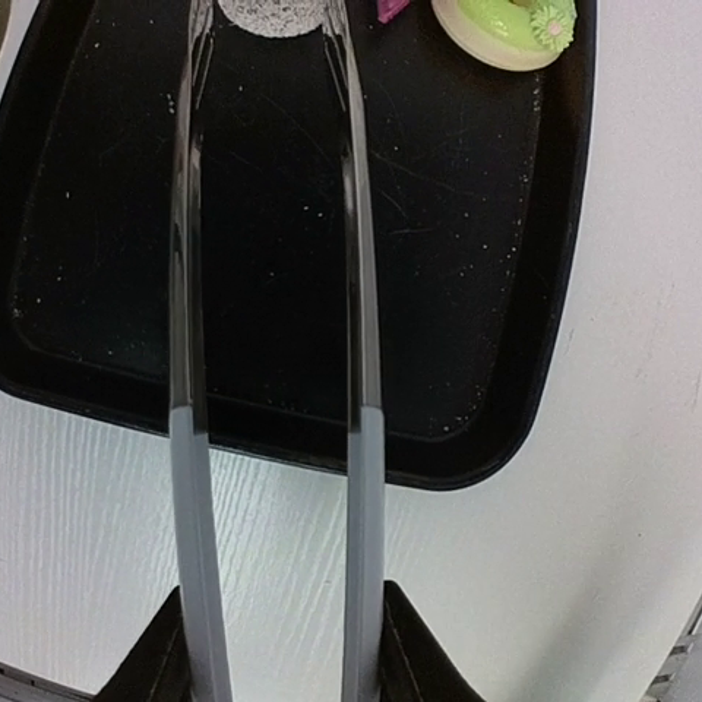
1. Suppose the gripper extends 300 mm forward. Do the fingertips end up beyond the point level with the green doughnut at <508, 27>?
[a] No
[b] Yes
b
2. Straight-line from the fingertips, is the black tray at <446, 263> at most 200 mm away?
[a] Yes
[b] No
a
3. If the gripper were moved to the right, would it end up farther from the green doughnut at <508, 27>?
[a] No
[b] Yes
a
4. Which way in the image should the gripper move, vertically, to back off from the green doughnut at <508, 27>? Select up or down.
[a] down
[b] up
a
